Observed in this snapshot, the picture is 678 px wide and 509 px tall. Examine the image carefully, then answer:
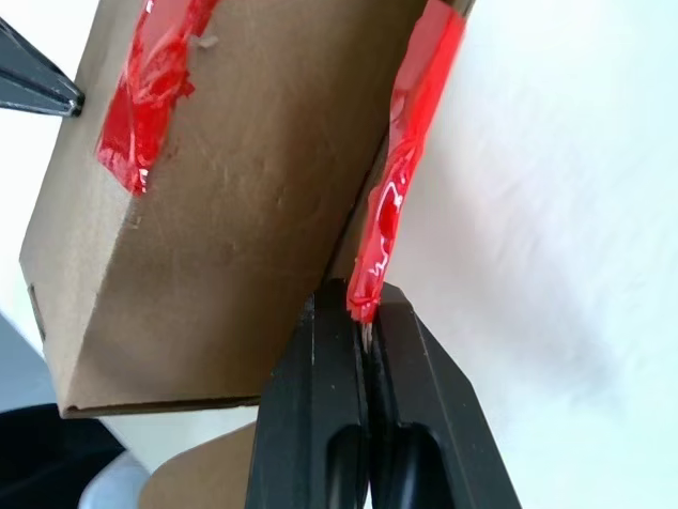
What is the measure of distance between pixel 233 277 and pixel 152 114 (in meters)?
0.04

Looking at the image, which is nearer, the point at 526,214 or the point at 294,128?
the point at 294,128

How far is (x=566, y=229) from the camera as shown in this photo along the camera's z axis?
0.12 meters

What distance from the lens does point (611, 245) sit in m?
0.11

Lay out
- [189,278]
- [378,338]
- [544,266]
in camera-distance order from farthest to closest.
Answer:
1. [544,266]
2. [189,278]
3. [378,338]

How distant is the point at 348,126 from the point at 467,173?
2.10 inches

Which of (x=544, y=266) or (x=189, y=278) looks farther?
(x=544, y=266)

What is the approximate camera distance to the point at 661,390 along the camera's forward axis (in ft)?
0.34

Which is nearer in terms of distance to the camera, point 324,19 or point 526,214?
point 324,19

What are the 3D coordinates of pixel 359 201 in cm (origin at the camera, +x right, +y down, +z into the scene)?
(0.5, -1.3, 10.5)

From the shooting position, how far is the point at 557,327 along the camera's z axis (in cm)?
11.7

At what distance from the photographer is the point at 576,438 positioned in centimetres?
11.2

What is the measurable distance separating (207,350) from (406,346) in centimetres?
5.1

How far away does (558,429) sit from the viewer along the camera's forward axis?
114mm

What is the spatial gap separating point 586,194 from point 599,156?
0.035ft

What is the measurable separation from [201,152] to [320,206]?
3.1 cm

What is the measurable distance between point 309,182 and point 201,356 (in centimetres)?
4.7

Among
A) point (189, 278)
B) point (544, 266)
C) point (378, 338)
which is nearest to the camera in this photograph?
point (378, 338)

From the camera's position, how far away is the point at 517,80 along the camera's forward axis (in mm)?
127

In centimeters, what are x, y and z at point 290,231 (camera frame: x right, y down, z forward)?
(-1.1, -0.5, 9.8)

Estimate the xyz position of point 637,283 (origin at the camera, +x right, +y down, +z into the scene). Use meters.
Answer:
(0.077, 0.008, 0.109)

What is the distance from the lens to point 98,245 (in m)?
0.09

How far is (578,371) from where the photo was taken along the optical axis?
0.11m
